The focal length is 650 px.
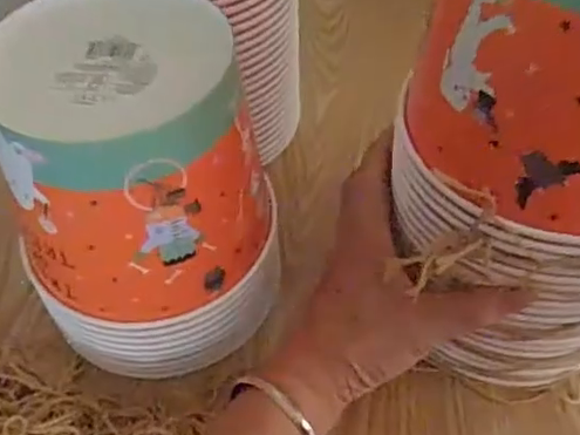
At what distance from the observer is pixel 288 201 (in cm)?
51.2

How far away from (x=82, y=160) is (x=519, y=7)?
19.3cm

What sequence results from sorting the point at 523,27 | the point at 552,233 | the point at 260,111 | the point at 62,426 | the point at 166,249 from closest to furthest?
the point at 523,27, the point at 552,233, the point at 166,249, the point at 62,426, the point at 260,111

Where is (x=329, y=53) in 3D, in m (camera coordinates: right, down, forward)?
(0.037, -0.154, 0.612)

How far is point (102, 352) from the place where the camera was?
0.400 metres

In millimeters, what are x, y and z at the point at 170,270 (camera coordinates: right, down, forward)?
(-63, 28, 346)

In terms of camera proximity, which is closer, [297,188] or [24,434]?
[24,434]

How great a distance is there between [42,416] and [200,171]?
0.589 feet

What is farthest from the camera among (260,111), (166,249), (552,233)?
(260,111)

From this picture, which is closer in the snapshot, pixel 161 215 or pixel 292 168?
pixel 161 215

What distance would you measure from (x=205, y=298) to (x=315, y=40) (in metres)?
0.333

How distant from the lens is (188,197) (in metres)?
0.319

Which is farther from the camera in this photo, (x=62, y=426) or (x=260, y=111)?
(x=260, y=111)

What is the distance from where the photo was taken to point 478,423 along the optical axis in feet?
1.319

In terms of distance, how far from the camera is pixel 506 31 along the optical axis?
0.256 m

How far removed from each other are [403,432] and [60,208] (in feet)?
0.785

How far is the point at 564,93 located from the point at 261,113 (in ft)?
0.949

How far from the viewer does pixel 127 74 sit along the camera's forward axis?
1.049 ft

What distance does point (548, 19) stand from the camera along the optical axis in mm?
240

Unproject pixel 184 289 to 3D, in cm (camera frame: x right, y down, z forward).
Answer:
(-5.8, 3.9, 36.1)

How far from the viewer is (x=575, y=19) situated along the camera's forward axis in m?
0.234

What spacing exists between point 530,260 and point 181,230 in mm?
170

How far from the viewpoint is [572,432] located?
0.397 m
